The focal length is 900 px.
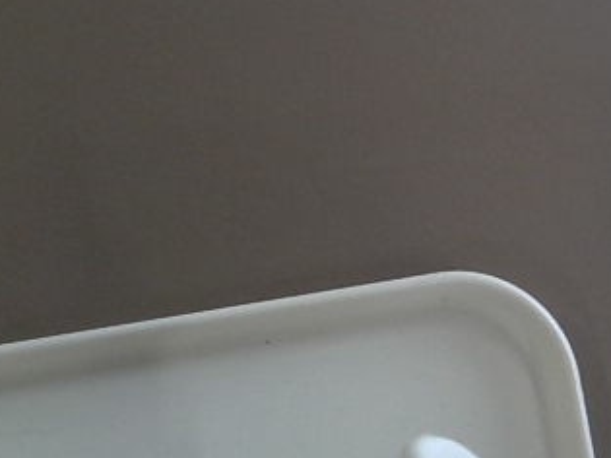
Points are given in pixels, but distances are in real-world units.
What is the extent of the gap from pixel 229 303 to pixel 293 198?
35 mm

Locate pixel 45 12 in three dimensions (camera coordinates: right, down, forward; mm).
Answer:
(-74, -62, 273)

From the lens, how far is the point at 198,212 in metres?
0.26

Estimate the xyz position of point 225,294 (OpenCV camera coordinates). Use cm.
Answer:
(-2.2, 1.8, 25.9)

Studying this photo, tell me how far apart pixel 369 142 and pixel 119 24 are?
0.08 metres

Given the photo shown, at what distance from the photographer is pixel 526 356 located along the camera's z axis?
9.96 inches

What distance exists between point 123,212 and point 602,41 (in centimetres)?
15.3

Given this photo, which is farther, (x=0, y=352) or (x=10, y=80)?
(x=10, y=80)

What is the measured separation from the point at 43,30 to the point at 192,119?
5.0 centimetres

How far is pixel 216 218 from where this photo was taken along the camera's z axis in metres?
0.26

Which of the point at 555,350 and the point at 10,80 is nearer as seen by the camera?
the point at 555,350

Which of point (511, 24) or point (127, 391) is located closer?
point (127, 391)

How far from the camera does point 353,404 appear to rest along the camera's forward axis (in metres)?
0.25

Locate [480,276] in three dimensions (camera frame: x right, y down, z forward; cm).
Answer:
(4.9, 1.3, 24.9)

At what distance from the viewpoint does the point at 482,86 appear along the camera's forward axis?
270 millimetres

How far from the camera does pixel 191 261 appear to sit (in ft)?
0.85

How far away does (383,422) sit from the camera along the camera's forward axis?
0.824 feet

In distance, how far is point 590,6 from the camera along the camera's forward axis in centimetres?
27.5

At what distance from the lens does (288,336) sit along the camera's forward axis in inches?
10.02

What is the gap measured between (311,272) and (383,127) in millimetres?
48

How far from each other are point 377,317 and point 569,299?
0.189 feet
